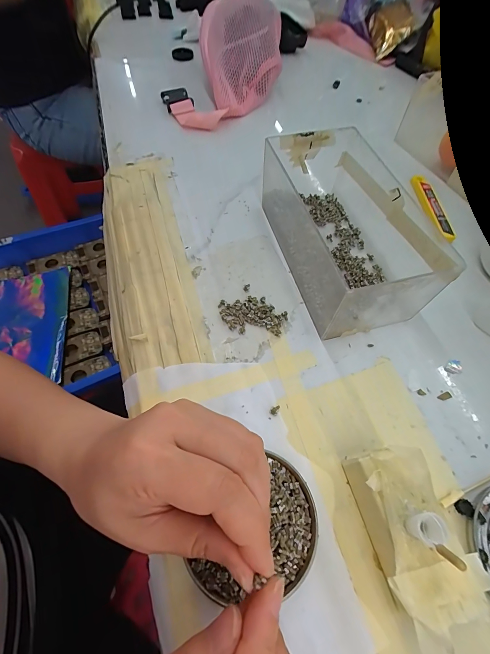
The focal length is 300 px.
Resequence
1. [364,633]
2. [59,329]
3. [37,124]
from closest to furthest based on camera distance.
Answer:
[364,633], [59,329], [37,124]

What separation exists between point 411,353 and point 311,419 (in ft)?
0.34

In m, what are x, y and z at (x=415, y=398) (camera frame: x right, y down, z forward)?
(0.129, 0.054, 0.229)

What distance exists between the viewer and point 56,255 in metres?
0.63

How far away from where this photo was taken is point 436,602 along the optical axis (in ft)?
0.47

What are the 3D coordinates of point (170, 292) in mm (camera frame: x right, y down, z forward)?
(-64, -30, 261)

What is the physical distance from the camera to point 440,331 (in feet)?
0.84

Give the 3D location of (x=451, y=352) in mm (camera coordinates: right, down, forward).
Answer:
(171, 21, 249)

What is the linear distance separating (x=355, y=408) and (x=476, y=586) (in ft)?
0.35

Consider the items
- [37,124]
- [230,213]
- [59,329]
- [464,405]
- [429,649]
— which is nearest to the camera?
[429,649]

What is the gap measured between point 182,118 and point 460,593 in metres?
0.52

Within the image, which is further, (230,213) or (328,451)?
(230,213)

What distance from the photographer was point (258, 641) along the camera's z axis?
0.11 metres

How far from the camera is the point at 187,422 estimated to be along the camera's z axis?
146 mm

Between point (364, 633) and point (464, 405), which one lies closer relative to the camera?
point (364, 633)

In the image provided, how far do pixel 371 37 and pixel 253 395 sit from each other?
2.256 ft

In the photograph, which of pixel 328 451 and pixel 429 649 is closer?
pixel 429 649

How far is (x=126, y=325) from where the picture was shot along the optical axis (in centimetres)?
24.8

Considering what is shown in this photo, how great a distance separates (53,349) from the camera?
0.55 metres

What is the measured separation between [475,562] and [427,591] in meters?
0.03

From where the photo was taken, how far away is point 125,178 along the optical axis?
1.120ft

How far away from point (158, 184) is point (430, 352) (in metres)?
0.32

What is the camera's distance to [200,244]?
11.82 inches
